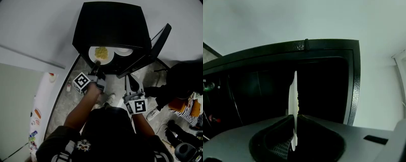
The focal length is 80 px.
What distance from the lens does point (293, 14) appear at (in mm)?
372

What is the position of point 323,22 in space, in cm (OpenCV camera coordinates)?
(13.9, -40.1, 44.7)

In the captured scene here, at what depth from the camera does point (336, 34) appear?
0.56m

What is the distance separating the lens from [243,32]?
389 millimetres

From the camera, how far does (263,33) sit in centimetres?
44.8

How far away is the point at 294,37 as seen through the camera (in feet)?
1.77

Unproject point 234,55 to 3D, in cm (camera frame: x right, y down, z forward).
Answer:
(-14.7, -5.3, 11.8)

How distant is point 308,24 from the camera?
18.00 inches

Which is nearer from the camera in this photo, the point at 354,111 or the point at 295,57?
the point at 295,57

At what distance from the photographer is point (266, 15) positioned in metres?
0.34

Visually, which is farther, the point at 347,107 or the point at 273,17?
the point at 273,17

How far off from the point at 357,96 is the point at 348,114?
4.7 cm

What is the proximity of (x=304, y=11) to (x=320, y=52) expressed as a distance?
0.43m

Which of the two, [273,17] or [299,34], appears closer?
[273,17]

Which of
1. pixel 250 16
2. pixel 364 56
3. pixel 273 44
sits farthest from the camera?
pixel 364 56

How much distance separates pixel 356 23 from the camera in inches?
17.58

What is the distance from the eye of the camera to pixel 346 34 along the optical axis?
0.56 m

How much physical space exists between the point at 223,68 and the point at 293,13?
47.0 cm

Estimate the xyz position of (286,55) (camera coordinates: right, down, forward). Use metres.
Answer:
(-0.031, -0.045, 0.129)

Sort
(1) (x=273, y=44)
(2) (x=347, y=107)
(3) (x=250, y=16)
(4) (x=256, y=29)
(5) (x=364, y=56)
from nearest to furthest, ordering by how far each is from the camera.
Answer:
(1) (x=273, y=44) → (2) (x=347, y=107) → (3) (x=250, y=16) → (4) (x=256, y=29) → (5) (x=364, y=56)

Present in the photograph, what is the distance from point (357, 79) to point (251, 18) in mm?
621

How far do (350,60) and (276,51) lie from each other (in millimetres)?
143

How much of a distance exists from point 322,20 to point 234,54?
1.788ft
